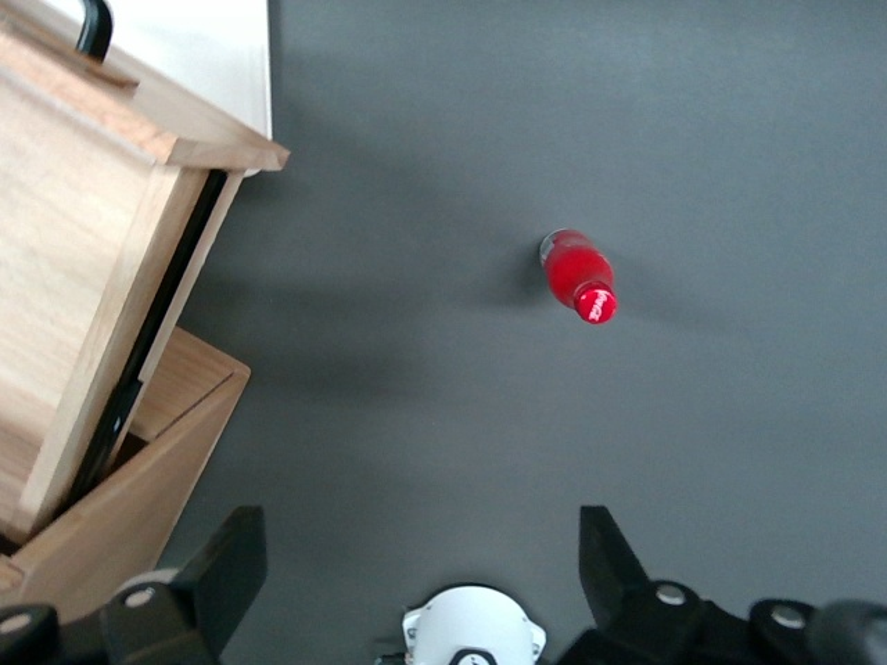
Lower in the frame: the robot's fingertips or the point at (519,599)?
In the frame, the point at (519,599) appears lower than the robot's fingertips.
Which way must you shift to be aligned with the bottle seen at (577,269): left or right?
Right, that's it.
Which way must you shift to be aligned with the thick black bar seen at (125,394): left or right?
Left, that's it.
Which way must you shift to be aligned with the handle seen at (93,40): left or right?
Left, that's it.
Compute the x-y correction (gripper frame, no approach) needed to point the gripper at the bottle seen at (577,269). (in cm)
Move 10.6 centimeters to the right and 6.9 centimeters up.
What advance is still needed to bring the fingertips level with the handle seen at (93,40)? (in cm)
About 13.7 centimeters along the axis.
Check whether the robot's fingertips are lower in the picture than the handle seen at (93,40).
Yep.
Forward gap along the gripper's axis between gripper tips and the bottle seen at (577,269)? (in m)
Around 0.270 meters to go.
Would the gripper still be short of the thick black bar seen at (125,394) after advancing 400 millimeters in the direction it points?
nope
